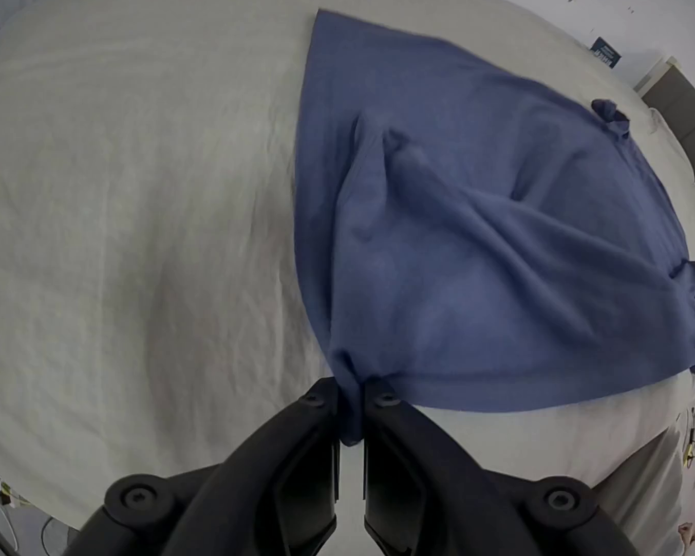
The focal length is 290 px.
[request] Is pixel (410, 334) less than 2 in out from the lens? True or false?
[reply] False.
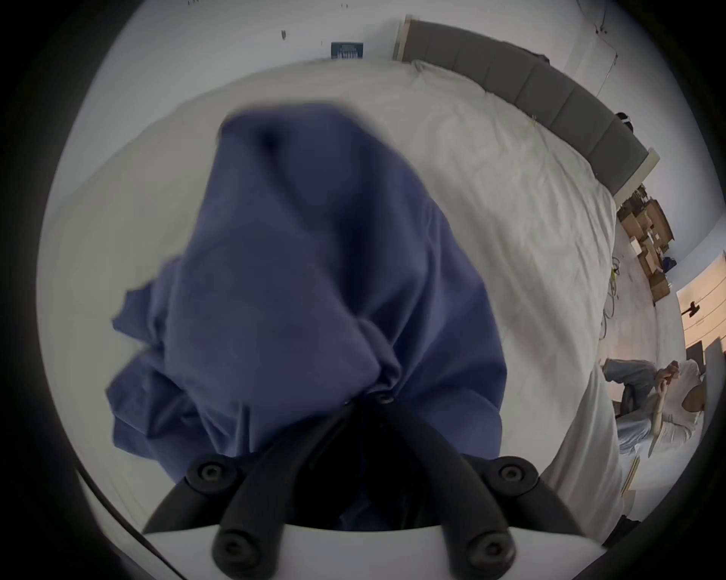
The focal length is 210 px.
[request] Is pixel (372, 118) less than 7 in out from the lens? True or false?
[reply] False.
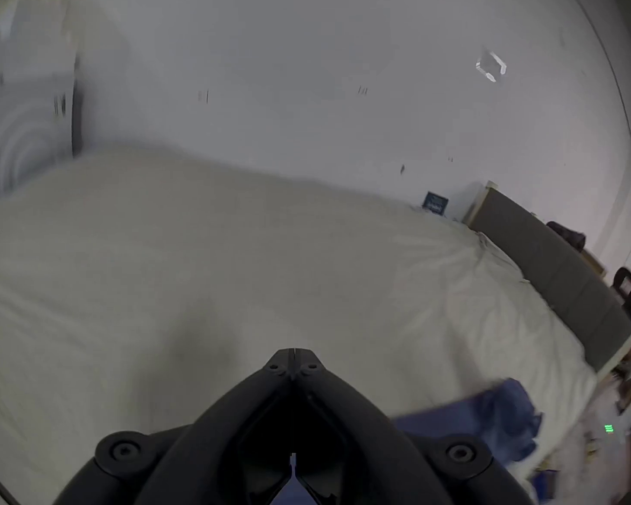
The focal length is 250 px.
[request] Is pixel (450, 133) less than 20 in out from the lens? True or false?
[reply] False.
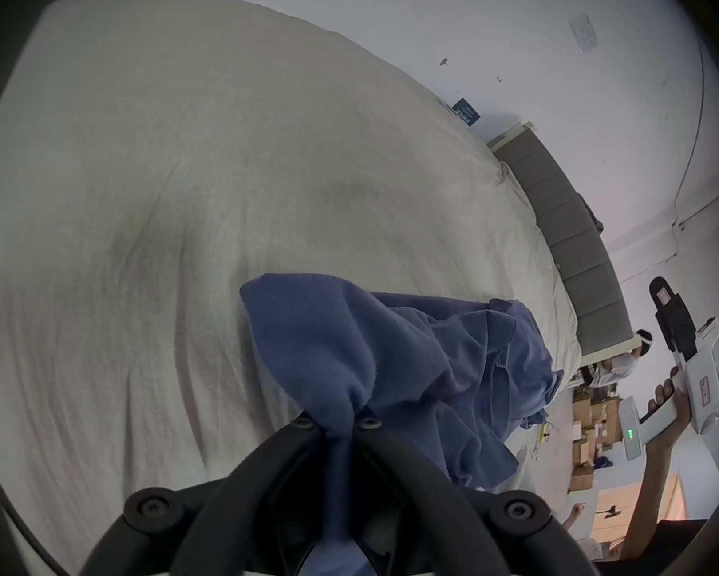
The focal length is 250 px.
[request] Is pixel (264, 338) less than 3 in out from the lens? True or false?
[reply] False.
